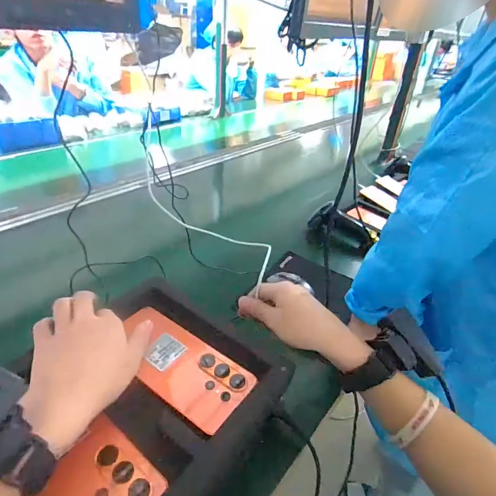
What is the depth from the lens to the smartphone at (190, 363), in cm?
37.0
